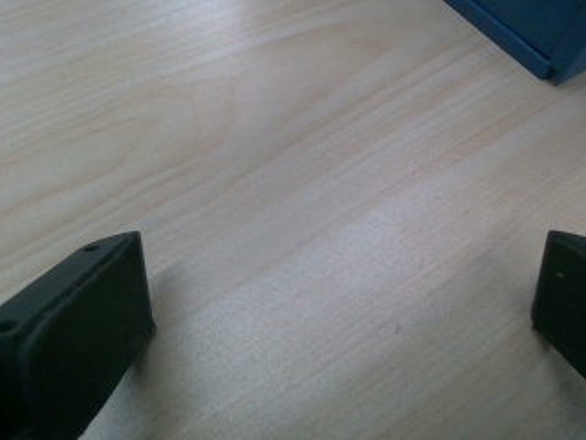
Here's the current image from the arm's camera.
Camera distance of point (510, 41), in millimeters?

134 mm.

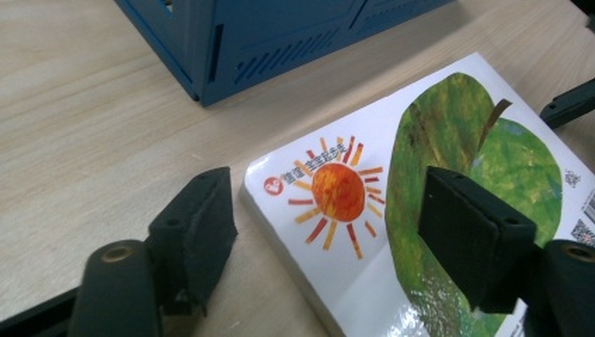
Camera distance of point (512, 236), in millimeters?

64 mm.

